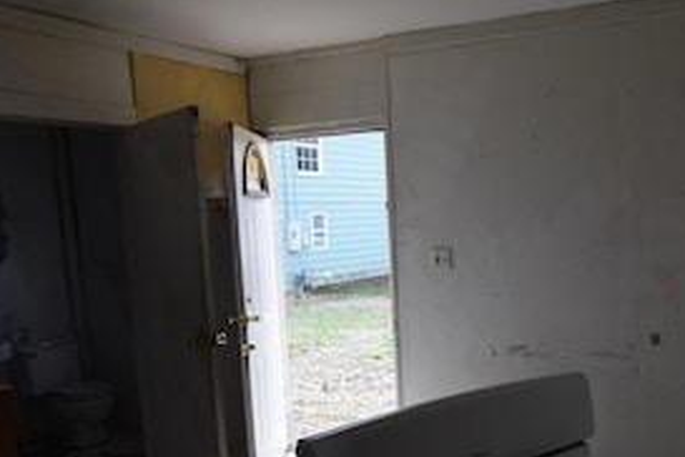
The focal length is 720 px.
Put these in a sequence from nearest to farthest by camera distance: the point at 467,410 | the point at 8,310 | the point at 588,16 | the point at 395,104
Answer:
the point at 467,410 → the point at 588,16 → the point at 395,104 → the point at 8,310

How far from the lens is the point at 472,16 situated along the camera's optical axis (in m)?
3.34

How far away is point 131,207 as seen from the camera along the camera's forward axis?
360 centimetres

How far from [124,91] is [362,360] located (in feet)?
11.2

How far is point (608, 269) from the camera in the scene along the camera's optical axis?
124 inches

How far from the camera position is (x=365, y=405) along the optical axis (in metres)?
5.04

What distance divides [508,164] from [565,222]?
39 centimetres

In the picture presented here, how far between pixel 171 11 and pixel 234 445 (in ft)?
7.86

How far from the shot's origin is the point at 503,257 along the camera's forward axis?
343 centimetres

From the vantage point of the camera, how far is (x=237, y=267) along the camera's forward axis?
346 centimetres

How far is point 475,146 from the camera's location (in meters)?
3.48

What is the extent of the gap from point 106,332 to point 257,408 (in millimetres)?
1745

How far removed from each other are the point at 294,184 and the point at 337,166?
79 centimetres

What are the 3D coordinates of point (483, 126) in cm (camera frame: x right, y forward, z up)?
(69, 346, 47)

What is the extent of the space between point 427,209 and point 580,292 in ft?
2.88

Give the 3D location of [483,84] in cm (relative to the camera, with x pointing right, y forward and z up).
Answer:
(68, 345, 66)

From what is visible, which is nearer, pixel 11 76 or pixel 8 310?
pixel 11 76

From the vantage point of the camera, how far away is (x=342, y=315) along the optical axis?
844 cm

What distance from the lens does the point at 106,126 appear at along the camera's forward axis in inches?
142

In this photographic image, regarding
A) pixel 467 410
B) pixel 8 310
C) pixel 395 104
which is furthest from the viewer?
pixel 8 310

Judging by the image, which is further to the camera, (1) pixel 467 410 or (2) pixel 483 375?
(2) pixel 483 375

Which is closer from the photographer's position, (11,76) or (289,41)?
(11,76)

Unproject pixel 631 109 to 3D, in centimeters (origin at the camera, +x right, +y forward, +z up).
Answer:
(126, 308, 51)
